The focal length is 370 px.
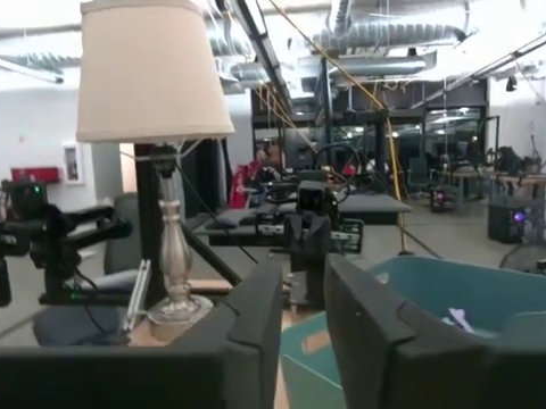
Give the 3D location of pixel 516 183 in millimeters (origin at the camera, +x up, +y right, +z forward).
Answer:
(274, 3177, 4778)

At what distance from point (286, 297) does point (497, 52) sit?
5.56 metres

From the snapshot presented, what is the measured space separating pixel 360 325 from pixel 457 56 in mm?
6200

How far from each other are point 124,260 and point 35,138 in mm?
4465

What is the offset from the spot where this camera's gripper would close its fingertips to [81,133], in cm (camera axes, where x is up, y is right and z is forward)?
(12.6, -29.7, 43.8)

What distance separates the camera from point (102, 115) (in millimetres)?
535

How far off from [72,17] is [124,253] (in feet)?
12.30

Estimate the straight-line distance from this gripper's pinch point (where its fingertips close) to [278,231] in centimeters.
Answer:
120.6

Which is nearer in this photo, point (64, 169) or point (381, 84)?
point (64, 169)

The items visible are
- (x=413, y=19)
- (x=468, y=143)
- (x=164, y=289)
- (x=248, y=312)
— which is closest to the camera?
(x=248, y=312)

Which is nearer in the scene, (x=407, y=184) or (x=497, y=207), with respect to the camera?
(x=497, y=207)

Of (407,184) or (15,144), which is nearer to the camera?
(15,144)

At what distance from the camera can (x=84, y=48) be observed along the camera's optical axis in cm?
55.2

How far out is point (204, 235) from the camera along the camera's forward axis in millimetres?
1351

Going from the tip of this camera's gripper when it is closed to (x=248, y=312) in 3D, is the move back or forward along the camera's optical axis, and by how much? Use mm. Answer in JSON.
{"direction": "back", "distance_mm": 41}

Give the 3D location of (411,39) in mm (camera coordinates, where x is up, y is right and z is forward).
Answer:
(2093, 1748, 4656)

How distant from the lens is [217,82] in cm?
62.1

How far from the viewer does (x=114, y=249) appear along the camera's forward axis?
6.191 ft

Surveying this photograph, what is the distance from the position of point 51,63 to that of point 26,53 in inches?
12.05

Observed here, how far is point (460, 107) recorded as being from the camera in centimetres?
565.9

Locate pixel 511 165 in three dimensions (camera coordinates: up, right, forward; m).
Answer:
(0.562, 3.416, 5.262)

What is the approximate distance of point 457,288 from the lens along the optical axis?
671 mm

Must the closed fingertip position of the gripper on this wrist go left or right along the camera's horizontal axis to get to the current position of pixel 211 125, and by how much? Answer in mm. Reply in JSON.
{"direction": "left", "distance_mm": 107}

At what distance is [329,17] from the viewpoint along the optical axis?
14.842 ft

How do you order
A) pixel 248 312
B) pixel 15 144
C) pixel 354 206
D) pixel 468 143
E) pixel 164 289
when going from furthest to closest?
pixel 468 143 → pixel 15 144 → pixel 354 206 → pixel 164 289 → pixel 248 312

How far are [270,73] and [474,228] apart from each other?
11.745ft

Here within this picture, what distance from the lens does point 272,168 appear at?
187.61 inches
